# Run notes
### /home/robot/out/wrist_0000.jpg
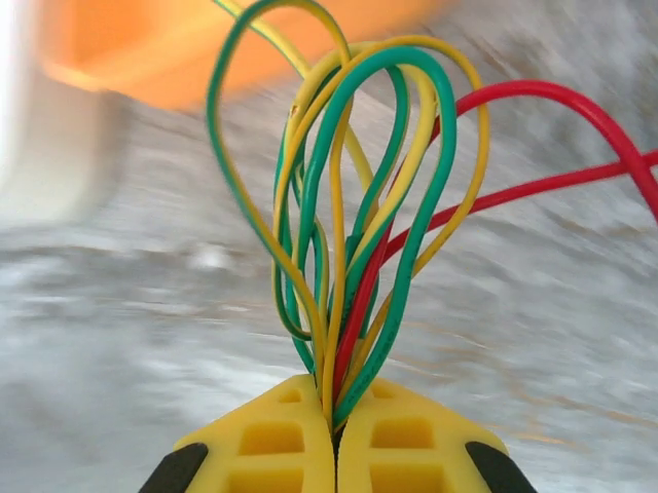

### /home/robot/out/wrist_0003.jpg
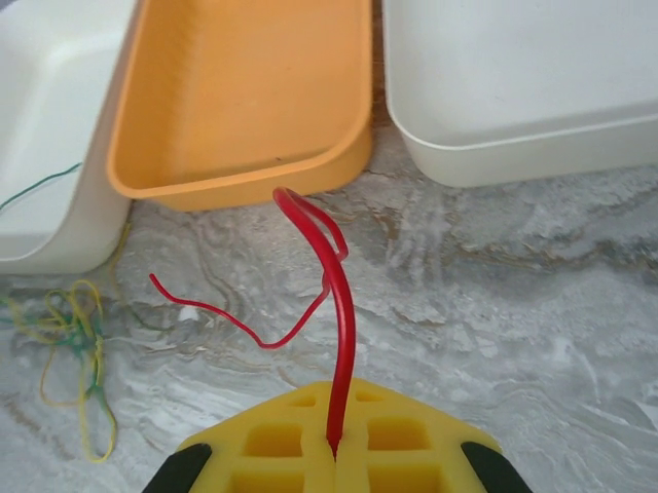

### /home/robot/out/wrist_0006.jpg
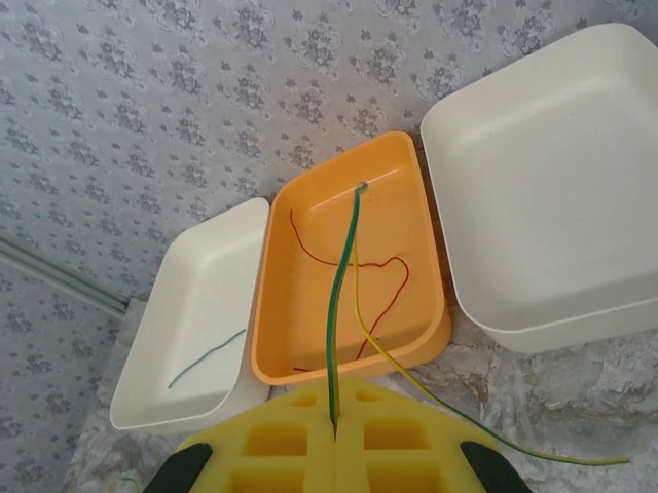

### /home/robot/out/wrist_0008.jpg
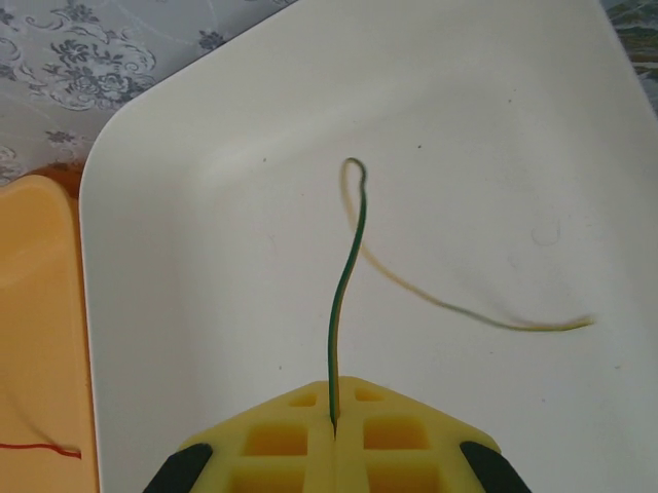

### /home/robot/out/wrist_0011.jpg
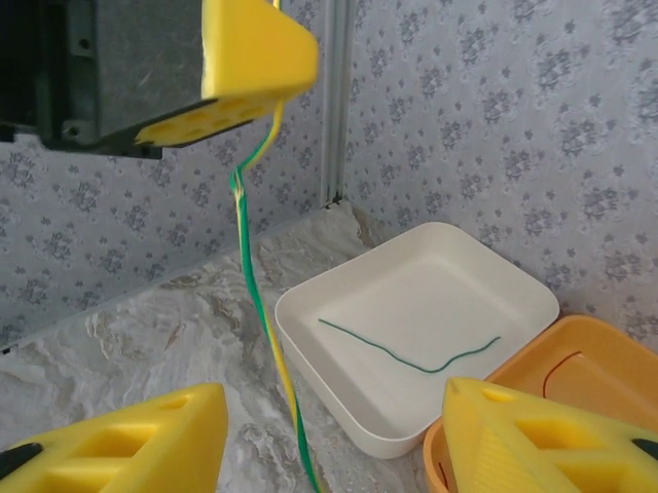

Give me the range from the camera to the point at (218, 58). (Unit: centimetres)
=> 10.8
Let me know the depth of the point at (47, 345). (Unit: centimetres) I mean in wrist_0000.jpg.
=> 30.8
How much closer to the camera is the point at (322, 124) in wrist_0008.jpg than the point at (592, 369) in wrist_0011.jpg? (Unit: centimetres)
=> 31.9
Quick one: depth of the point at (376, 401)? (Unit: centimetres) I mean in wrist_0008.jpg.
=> 7.8
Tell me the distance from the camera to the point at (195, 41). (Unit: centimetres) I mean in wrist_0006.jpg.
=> 50.2
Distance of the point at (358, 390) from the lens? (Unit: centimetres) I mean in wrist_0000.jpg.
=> 7.5
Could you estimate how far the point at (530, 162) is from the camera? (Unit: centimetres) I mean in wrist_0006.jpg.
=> 50.9
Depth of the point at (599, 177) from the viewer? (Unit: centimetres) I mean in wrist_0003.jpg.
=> 29.4
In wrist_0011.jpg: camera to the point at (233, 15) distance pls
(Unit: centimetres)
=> 10.9
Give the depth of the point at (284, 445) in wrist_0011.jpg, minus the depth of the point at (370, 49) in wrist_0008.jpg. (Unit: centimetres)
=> 27.6
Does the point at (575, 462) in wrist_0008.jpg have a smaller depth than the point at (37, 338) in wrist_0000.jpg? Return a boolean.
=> True
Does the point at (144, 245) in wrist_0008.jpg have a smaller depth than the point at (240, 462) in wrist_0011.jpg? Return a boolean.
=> True
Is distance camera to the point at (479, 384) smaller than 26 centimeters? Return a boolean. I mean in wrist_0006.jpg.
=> False
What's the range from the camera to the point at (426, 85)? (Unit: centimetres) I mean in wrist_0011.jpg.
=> 62.7
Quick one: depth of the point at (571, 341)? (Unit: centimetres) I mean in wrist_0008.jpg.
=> 18.5
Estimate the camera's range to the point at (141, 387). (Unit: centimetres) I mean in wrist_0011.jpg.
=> 53.3
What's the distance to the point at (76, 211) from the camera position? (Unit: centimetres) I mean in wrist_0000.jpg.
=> 30.2
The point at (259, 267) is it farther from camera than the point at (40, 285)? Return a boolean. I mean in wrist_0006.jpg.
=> False
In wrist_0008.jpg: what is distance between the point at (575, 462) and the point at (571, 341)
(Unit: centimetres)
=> 5.3
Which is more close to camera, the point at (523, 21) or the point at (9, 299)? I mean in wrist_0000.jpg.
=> point at (523, 21)
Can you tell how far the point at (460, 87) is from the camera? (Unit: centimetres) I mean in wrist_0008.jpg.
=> 22.1
